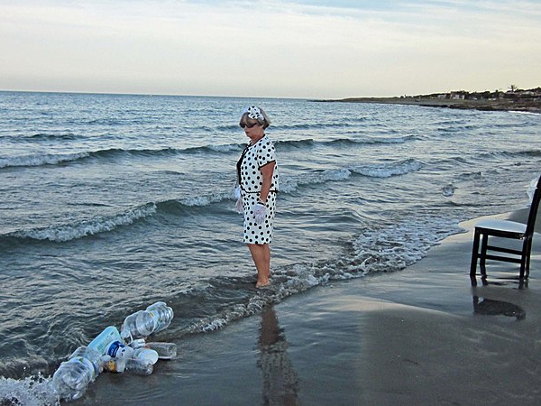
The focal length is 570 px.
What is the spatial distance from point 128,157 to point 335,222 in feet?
37.7

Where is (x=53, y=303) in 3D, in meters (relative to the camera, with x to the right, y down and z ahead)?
(-2.29, 1.06, 5.95)

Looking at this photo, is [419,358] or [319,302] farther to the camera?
[319,302]

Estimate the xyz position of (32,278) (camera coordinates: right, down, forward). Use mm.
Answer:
(-2893, 918, 6843)

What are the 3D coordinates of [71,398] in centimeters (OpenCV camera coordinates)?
(-139, 136, 393)

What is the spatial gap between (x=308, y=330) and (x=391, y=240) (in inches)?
181

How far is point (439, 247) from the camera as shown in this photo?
8.82m

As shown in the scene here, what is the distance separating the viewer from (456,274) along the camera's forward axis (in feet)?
23.1

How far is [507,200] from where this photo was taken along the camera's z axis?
13.7 m

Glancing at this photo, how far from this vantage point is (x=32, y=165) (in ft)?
55.5

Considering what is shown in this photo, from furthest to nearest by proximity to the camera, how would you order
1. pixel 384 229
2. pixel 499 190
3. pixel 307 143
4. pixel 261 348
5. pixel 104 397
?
pixel 307 143 > pixel 499 190 > pixel 384 229 > pixel 261 348 > pixel 104 397

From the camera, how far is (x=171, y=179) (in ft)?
50.9

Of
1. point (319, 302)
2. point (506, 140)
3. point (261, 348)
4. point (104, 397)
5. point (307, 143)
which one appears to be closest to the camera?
point (104, 397)

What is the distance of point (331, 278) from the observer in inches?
281

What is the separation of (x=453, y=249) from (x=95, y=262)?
5157mm

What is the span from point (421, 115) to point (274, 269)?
6805cm

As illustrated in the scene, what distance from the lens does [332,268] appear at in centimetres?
756

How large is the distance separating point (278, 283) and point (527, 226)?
9.38ft

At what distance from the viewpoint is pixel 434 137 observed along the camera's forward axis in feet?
116

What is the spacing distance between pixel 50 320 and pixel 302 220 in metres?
6.21

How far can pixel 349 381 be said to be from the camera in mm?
4042

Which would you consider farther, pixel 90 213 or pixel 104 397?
pixel 90 213
